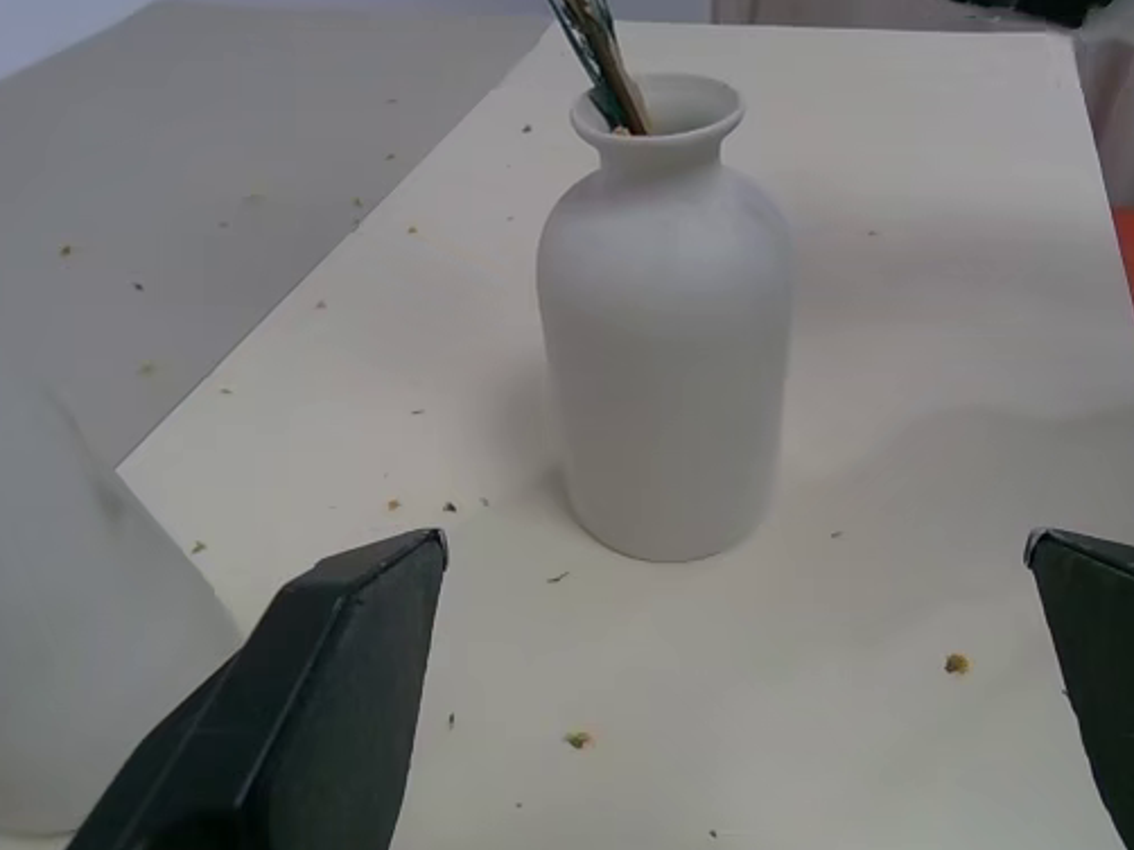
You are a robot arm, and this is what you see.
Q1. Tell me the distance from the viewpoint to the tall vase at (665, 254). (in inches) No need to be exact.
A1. 9 inches

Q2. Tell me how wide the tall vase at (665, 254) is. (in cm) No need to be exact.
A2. 7 centimetres

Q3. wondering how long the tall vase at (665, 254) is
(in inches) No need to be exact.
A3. 6 inches

